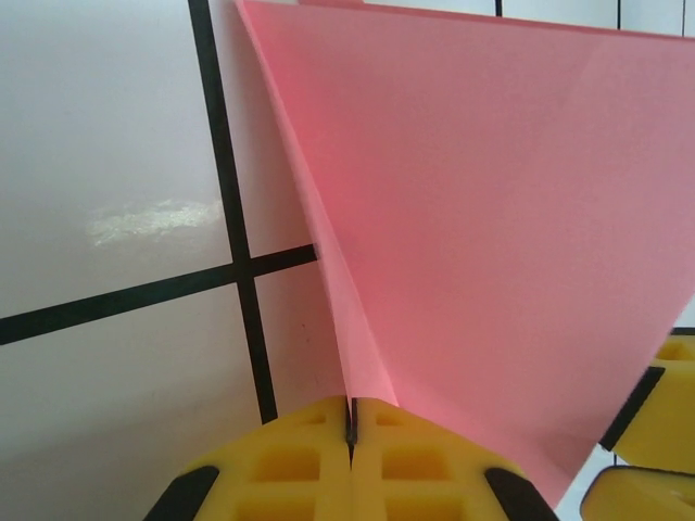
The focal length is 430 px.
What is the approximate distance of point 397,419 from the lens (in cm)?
8.0

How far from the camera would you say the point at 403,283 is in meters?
0.107

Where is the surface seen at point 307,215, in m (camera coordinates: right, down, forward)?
(-0.008, -0.011, 0.097)

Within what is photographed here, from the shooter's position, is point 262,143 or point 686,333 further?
point 686,333

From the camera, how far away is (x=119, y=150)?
7.2 cm

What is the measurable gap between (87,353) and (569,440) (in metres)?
0.129

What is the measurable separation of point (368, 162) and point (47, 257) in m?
0.064

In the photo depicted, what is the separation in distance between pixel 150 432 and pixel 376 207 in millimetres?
66

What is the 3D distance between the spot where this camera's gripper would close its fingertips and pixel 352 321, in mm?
23

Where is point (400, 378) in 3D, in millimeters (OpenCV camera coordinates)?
(15, 31, 116)

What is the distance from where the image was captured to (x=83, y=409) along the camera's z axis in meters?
0.072

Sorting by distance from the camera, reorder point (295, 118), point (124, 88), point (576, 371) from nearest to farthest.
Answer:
point (124, 88) → point (295, 118) → point (576, 371)

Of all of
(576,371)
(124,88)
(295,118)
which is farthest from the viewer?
(576,371)

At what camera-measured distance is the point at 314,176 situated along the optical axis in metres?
0.097

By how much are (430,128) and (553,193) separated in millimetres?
35

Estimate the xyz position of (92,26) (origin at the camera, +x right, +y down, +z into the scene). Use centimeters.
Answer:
(-4.1, -3.8, 6.8)

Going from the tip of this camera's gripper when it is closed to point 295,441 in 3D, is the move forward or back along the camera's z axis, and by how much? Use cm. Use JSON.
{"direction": "back", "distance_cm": 2.2}

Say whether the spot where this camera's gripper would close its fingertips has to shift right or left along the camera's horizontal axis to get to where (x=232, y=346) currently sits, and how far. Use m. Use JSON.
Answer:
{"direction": "left", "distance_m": 0.025}

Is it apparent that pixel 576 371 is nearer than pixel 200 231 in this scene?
No

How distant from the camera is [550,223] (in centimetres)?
10.5

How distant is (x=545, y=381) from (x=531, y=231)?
4.4 cm

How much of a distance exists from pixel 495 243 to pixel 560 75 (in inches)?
1.59

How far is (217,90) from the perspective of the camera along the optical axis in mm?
82

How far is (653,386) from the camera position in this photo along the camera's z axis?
117mm

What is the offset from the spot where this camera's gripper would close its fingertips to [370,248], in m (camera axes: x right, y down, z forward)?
(0.005, -0.038, 0.010)

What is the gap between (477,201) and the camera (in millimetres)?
102
